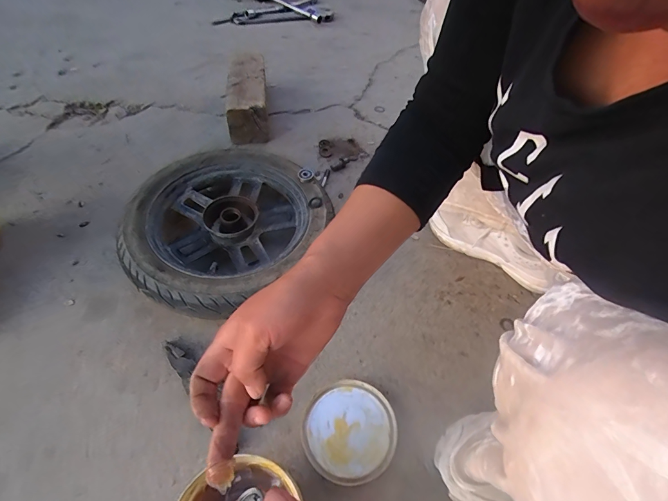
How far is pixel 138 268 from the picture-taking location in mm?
532

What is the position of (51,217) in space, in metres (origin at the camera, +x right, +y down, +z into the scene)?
(-0.524, -0.060, 0.679)

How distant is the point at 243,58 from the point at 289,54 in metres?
0.28

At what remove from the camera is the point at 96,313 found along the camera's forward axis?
22.31 inches

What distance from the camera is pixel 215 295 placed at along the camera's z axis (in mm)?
523

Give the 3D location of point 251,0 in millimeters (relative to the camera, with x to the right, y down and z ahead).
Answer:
(-324, -979, 1425)

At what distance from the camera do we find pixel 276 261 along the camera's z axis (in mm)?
577

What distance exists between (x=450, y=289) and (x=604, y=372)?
53.0 cm

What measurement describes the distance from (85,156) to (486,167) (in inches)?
31.76

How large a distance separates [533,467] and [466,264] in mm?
574

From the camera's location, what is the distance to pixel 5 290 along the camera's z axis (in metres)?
0.56

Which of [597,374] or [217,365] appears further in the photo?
[217,365]

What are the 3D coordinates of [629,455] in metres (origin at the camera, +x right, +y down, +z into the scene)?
(0.093, 0.065, 0.115)

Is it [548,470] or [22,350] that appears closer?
[548,470]

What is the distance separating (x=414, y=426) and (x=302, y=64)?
3.438 ft

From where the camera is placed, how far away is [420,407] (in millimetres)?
515

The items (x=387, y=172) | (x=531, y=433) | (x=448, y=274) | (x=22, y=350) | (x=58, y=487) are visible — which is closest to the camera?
(x=531, y=433)

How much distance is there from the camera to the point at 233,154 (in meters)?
0.72

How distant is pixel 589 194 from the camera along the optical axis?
0.632 ft

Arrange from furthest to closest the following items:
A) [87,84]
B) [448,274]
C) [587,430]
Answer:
1. [87,84]
2. [448,274]
3. [587,430]

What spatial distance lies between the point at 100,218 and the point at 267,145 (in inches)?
14.45

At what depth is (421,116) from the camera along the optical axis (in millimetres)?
367

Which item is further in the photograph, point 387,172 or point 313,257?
point 387,172
